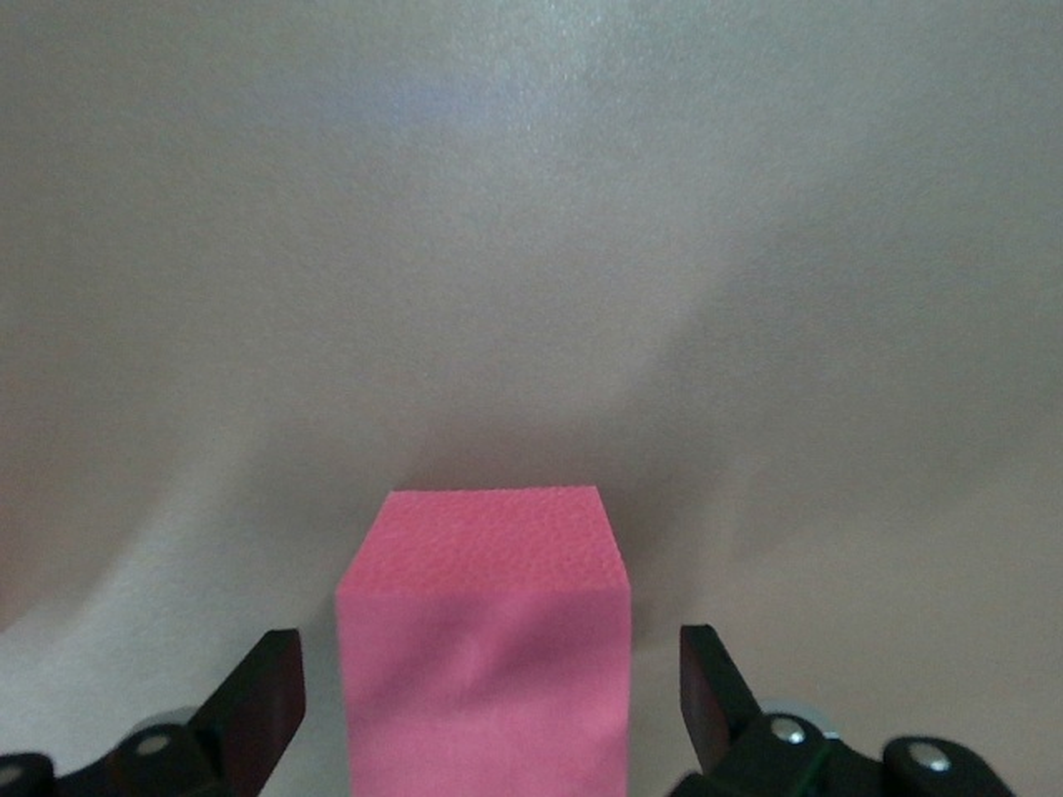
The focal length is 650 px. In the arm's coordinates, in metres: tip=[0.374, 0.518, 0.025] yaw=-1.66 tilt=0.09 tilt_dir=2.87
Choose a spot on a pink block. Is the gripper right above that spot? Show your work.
Pink block: at (485, 598)
Spot straight below the gripper: (492, 634)
Offset right in the image ≈ 0.001 m
Offset up in the image ≈ 0.028 m
Image right, in the arm's axes = (cos(yaw), sin(yaw)) = (cos(-1.66), sin(-1.66)) = (-0.089, -0.996)
Image up, in the arm's axes = (-sin(yaw), cos(yaw)) = (0.996, -0.089)
Move = offset right × image right + offset up × image up = 0.001 × (-0.089, -0.996) + 0.028 × (0.996, -0.089) = (0.028, -0.003) m
New position = tip + move = (0.374, 0.518) + (0.028, -0.003) = (0.402, 0.515) m
Length of the move = √(0.028² + (-0.003)²) = 0.028 m
Lined up (within 0.02 m)? 0.028 ≥ 0.02, so no
